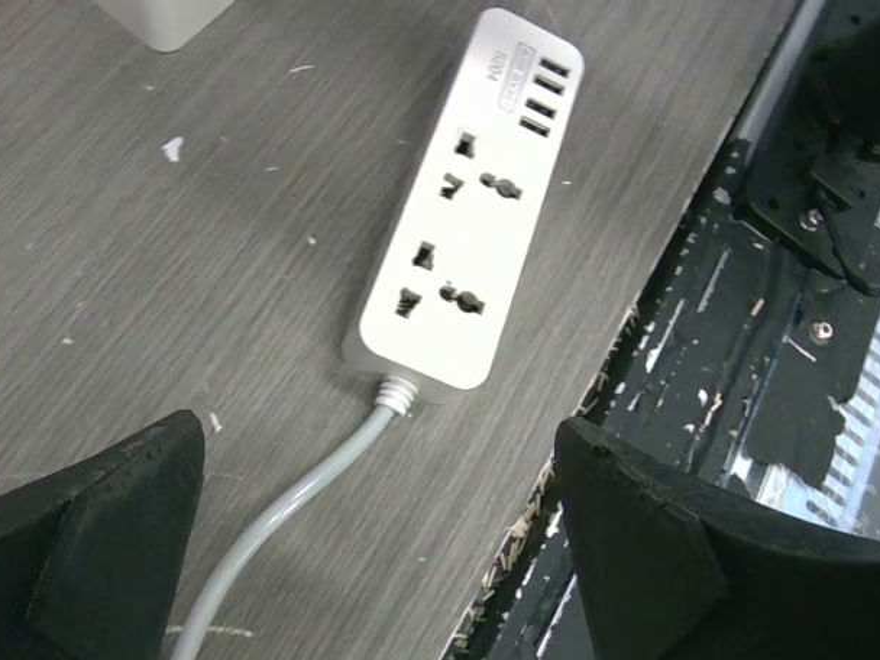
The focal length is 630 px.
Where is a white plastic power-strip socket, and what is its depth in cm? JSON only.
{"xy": [424, 333], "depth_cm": 21.5}
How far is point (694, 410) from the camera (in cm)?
27.0
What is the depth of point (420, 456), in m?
0.236
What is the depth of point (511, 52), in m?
0.250
